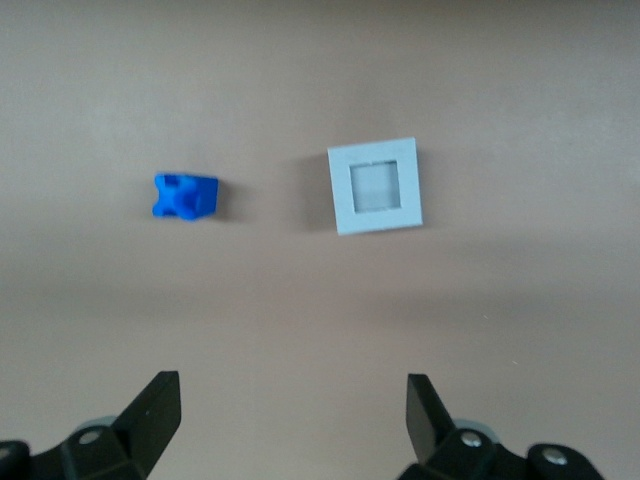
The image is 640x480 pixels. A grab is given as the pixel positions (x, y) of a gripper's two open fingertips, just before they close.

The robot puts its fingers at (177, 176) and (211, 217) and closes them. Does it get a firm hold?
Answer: No

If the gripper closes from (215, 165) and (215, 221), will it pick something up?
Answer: No

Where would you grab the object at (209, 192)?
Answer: [[180, 235], [185, 154]]

